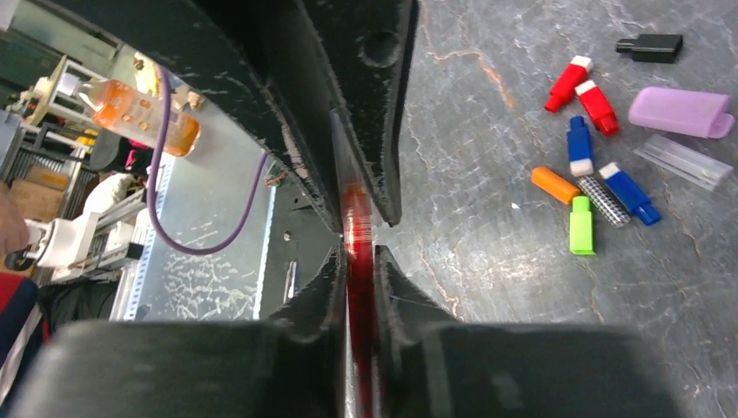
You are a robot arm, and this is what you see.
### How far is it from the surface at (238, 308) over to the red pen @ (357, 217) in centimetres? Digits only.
35.8

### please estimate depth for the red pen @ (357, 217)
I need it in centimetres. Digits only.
13.1

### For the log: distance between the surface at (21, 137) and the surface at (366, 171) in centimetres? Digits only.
365.8

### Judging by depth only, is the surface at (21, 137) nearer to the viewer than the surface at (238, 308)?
no

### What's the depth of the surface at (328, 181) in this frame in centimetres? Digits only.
12.2

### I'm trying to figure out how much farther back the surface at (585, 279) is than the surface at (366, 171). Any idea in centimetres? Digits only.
11.4

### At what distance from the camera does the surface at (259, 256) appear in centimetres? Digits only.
44.1

